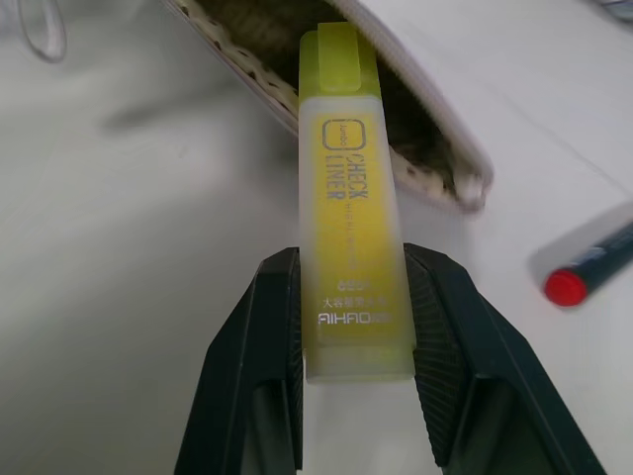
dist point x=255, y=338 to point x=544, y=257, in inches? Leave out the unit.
7.7
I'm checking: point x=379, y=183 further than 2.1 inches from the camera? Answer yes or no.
yes
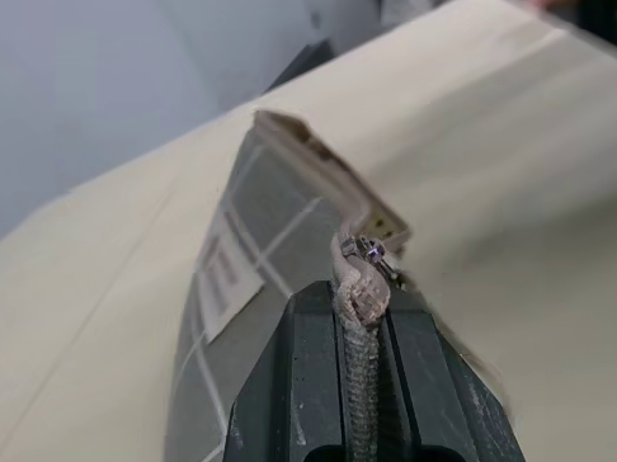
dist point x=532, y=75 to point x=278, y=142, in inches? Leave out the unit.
9.5
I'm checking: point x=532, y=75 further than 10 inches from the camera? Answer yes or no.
yes
